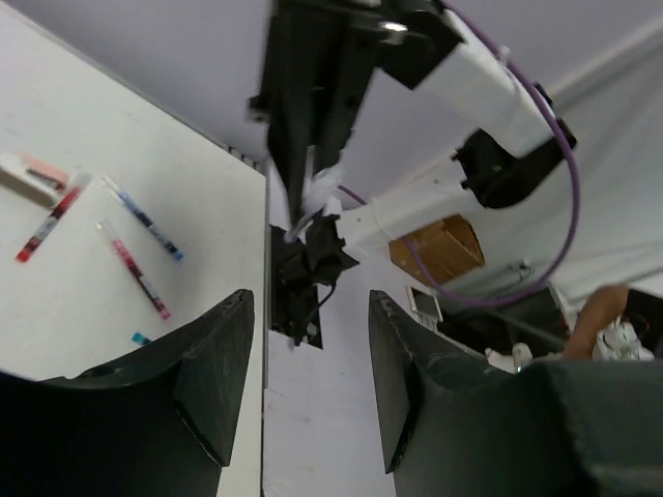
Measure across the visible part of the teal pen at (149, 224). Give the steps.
Actual size ≈ 14.2 cm
Opposite edges: (103, 177), (181, 258)
Size in pixels = √((181 − 103)² + (258 − 177)²) = 112 px
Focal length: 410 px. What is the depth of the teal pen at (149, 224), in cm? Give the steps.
Distance = focal length × actual size / size in pixels = 410 × 14.2 / 112 = 52.0 cm
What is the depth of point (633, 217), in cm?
193.2
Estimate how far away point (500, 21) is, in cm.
68.4
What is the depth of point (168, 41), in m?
0.630
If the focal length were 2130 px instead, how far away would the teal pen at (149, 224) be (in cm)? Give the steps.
Distance = focal length × actual size / size in pixels = 2130 × 14.2 / 112 = 270.1 cm
